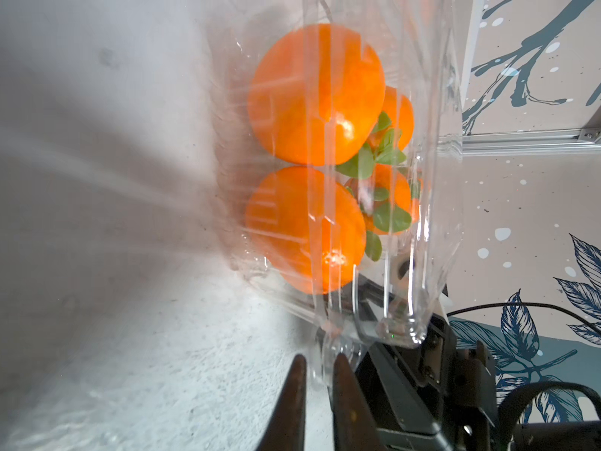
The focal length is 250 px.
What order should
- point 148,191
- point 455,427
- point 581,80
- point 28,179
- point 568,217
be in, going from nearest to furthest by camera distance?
point 28,179 → point 148,191 → point 455,427 → point 581,80 → point 568,217

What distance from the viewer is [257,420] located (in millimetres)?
167

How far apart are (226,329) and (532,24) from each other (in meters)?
0.590

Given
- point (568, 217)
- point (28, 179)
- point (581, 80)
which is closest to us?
point (28, 179)

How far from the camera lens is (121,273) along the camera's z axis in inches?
3.57

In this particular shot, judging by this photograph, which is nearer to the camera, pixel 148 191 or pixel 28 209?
pixel 28 209

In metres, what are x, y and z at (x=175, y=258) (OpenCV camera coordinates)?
(-0.050, 0.012, 0.107)

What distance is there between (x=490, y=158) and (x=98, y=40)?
795 millimetres

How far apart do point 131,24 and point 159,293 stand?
3.42 inches

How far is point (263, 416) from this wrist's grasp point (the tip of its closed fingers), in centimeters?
10.8

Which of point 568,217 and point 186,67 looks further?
point 568,217

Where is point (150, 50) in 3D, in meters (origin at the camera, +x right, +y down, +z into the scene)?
(-0.051, -0.056, 0.090)

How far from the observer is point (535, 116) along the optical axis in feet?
1.747

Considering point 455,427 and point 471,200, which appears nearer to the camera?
point 455,427

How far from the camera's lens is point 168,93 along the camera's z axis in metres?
0.097

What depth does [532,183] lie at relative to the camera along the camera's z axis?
1.864 feet

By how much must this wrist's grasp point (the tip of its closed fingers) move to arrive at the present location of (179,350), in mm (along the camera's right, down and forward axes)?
(-58, 1, 16)

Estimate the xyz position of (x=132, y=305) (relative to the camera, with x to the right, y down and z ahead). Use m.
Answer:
(-0.059, 0.026, 0.095)

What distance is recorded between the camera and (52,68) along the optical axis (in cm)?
7.1

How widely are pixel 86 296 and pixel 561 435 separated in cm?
25.5

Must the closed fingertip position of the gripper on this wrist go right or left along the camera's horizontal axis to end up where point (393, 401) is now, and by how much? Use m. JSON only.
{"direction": "right", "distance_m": 0.043}

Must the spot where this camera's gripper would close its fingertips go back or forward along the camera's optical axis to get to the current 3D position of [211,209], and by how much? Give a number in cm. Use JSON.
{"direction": "forward", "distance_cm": 2.4}

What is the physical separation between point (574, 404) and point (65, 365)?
74.8 cm

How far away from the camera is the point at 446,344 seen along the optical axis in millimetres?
151

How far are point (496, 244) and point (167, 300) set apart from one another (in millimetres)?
698

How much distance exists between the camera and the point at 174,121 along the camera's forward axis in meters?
0.100

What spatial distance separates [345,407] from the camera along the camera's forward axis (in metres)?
0.069
